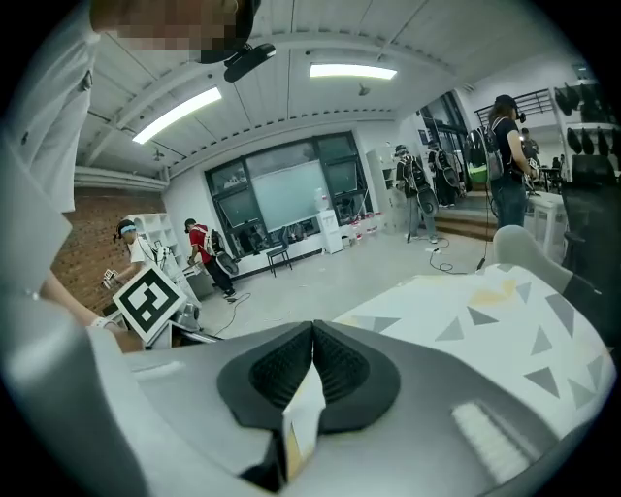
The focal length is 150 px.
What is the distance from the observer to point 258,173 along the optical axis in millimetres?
2856

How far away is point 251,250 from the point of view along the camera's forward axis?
313.6 centimetres

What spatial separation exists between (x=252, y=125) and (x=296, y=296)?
120.10 inches

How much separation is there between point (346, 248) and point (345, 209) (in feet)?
3.326

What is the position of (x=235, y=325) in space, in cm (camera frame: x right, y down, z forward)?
(-90.1, 89.4, 148.6)

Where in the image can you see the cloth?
(485,320)

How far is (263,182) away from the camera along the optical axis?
9.564ft

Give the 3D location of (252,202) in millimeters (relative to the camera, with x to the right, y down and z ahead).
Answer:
(-1288, -1001, 2956)

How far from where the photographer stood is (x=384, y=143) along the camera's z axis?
277.8 cm

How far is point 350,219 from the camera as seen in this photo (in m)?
3.340

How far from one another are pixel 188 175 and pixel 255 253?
2250 millimetres

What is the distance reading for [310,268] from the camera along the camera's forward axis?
254.0 centimetres

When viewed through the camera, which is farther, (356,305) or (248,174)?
(248,174)

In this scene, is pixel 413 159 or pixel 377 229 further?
pixel 377 229

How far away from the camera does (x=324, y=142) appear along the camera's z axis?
288.3cm

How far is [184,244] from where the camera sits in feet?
8.419

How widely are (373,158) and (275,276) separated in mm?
3025

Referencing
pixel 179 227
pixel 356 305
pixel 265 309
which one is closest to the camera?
pixel 356 305
